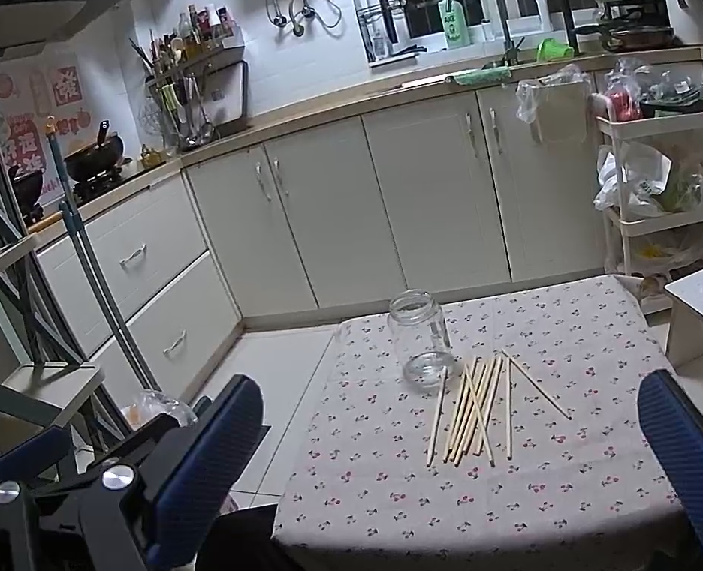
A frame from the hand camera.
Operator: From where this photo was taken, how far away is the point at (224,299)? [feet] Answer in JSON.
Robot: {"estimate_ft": 6.2}
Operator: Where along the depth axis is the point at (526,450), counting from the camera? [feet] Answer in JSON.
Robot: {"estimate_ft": 1.6}
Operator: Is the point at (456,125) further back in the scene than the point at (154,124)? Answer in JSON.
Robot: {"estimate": false}
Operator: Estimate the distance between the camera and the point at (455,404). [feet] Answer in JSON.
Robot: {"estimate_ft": 2.0}
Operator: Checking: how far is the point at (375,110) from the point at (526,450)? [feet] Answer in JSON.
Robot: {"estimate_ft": 3.9}
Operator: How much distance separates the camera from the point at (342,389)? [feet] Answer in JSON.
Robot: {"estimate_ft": 2.4}
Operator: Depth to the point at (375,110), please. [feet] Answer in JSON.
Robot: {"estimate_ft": 4.6}
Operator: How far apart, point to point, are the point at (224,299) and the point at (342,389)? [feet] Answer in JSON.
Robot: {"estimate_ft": 4.2}
